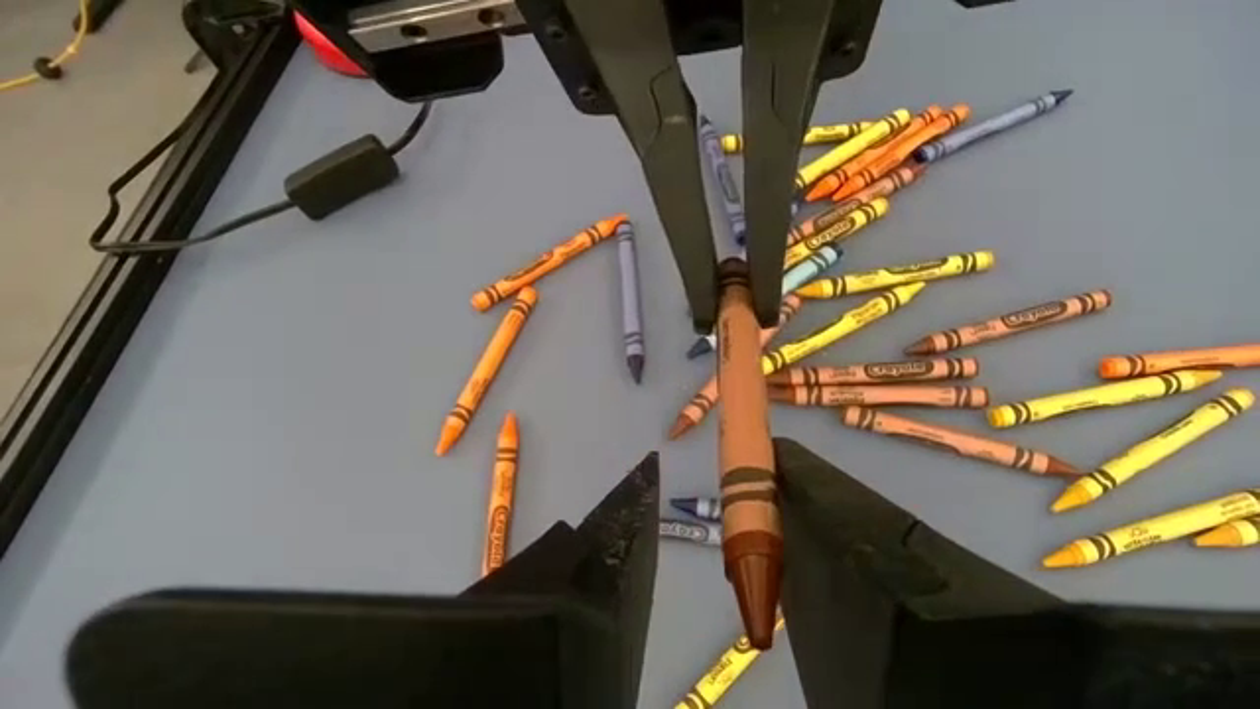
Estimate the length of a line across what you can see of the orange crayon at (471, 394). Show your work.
Real size ≈ 9.2 cm
Opposite edges: (438, 453), (532, 289)
Size in the image = √((532 − 438)² + (453 − 289)²) = 189 px
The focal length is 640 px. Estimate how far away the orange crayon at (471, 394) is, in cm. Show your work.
Distance from the camera = focal length × real size ÷ size in the image = 640 × 9.2 ÷ 189 = 31.2 cm
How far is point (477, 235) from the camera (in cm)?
35.0
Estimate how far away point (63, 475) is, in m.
0.31
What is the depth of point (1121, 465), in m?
0.24
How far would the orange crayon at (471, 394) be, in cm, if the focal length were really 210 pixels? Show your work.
Distance from the camera = focal length × real size ÷ size in the image = 210 × 9.2 ÷ 189 = 10.2 cm
